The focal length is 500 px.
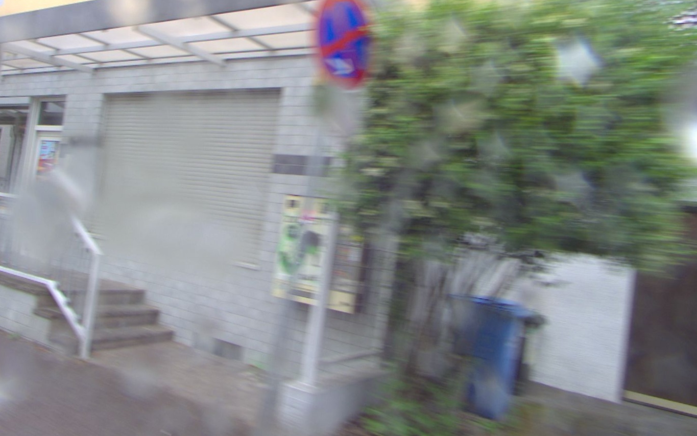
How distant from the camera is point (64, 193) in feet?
23.3

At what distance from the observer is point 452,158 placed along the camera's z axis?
9.70 feet

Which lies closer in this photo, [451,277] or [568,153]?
[568,153]

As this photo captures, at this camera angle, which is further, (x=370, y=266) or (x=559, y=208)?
(x=370, y=266)

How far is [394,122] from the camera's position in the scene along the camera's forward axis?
122 inches

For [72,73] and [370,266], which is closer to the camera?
[370,266]

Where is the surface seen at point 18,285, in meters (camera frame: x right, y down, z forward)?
(-3.52, 0.69, 5.02)

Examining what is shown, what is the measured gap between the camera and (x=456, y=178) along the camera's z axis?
2.88m

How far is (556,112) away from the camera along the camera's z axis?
281cm

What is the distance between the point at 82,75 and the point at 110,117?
0.88 m

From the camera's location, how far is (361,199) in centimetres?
332

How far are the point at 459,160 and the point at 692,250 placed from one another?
187 inches

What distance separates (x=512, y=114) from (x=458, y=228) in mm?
665

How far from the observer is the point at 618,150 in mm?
2828

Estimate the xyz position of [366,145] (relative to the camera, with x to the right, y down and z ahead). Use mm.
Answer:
(103, -426, 3128)

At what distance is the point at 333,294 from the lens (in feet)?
12.5

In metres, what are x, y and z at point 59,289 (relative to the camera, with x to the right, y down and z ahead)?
(-3.05, 0.72, 5.02)

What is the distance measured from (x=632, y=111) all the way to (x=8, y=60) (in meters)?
7.74

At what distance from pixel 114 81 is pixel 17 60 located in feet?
4.71

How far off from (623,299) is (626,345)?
0.51 meters

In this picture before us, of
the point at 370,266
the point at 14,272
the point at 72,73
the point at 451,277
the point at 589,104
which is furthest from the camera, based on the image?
the point at 72,73

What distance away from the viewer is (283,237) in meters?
5.12

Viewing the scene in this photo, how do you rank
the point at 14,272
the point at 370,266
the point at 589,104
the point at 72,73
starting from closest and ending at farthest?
the point at 589,104, the point at 370,266, the point at 14,272, the point at 72,73
